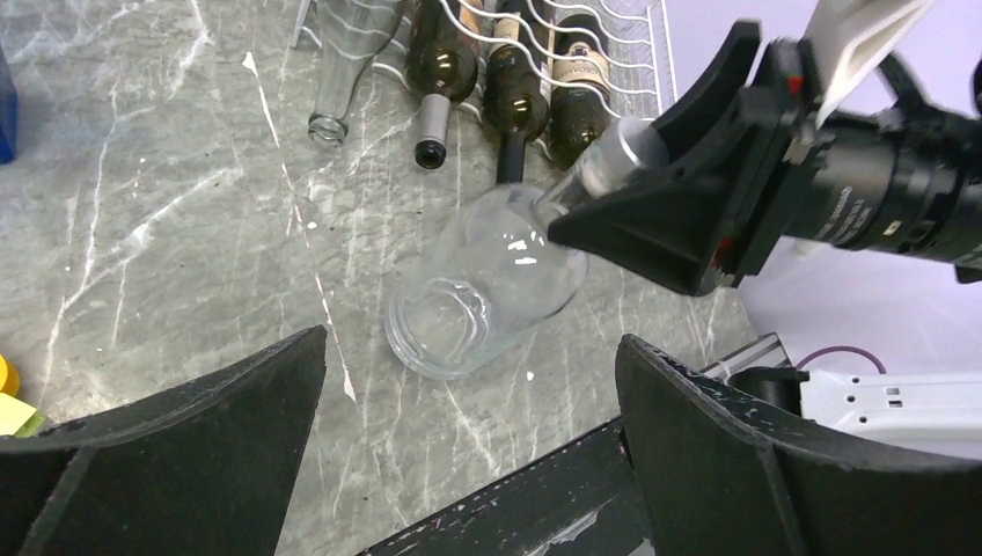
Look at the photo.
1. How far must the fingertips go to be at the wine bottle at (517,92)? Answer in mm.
about 429 mm
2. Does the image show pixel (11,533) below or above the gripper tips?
below
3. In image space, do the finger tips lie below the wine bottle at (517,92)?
yes
